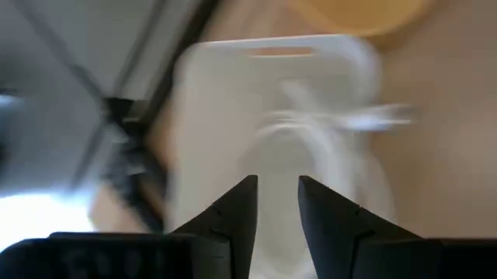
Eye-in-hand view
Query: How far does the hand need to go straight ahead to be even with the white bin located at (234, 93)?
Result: 124 mm.
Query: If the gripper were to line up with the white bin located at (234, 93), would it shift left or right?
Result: Left.
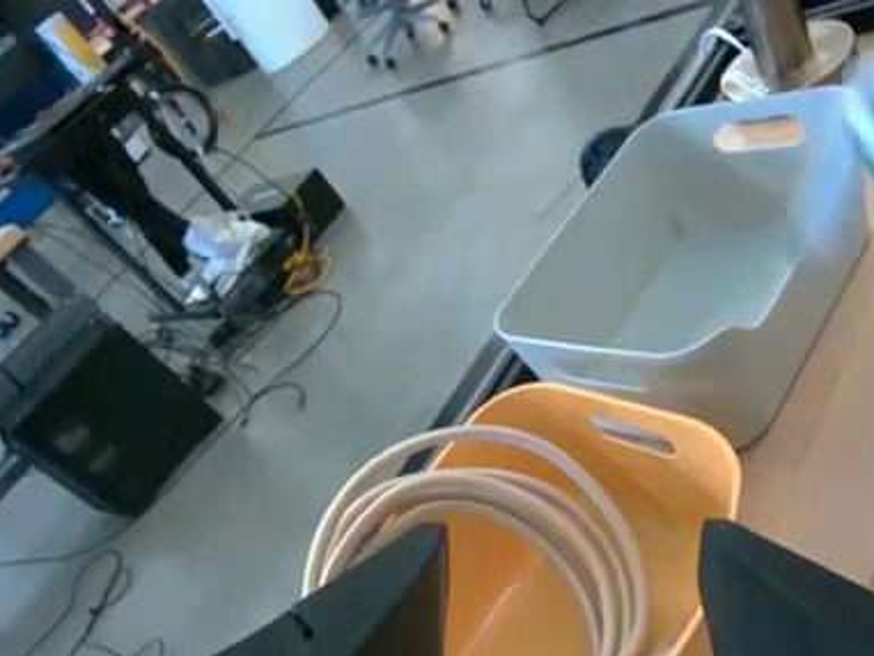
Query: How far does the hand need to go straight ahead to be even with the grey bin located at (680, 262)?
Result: 401 mm.
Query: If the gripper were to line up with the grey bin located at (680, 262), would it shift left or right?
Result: Right.
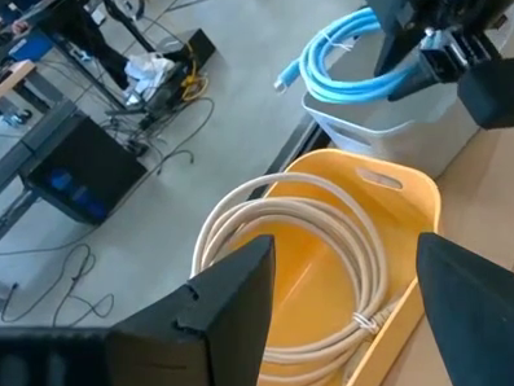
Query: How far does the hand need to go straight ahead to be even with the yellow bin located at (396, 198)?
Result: 209 mm.
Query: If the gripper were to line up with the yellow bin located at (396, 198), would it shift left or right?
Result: Right.
